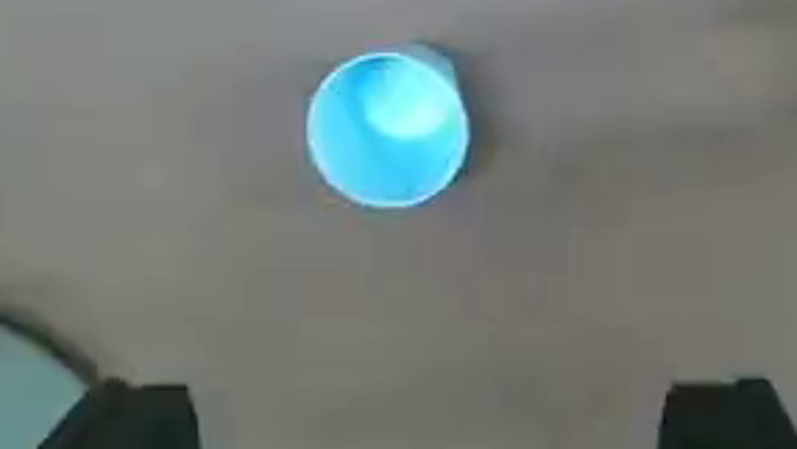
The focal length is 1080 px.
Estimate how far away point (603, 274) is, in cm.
61.4
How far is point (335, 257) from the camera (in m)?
0.615
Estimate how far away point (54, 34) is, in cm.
59.0
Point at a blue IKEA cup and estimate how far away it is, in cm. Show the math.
Position in the image: (391, 112)
Endpoints: (311, 150), (465, 108)
Apparent size = √((465 - 311)² + (150 - 108)²) = 160 px
Real size ≈ 8.6 cm
Depth = focal length · real size / apparent size = 1080 · 8.6 / 160 = 58.0 cm
